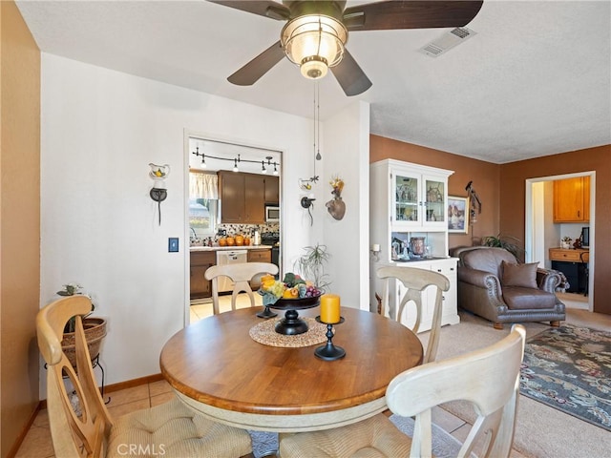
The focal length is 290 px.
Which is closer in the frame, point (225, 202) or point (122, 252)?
point (122, 252)

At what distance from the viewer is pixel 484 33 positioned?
6.30ft

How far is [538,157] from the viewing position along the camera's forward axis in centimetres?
507

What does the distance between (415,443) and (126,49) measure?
9.06 ft

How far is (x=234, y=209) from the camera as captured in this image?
20.1 feet

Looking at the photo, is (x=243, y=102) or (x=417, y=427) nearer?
(x=417, y=427)

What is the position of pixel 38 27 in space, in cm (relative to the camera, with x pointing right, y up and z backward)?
(-172, 130, -188)

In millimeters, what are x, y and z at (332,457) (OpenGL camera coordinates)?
(93, -784, -1000)

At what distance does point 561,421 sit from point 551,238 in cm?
559

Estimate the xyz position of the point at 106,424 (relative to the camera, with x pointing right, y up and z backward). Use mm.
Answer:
(-805, -790, -1180)

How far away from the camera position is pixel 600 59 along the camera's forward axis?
2.21 metres

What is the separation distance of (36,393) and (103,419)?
1.44 metres

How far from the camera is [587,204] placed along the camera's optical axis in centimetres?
557

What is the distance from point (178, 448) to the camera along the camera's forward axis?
1.05m

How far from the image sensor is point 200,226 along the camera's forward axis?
6062 millimetres

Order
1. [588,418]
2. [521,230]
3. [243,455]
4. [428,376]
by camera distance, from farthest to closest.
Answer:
1. [521,230]
2. [588,418]
3. [243,455]
4. [428,376]

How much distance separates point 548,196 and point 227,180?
264 inches

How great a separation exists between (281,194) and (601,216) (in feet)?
15.8

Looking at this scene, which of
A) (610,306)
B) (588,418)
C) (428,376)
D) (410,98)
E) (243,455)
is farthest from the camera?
(610,306)

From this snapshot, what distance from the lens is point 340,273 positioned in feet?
10.4

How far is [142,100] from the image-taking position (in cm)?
251

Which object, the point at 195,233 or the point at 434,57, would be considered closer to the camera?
the point at 434,57

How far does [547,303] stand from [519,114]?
7.60 ft
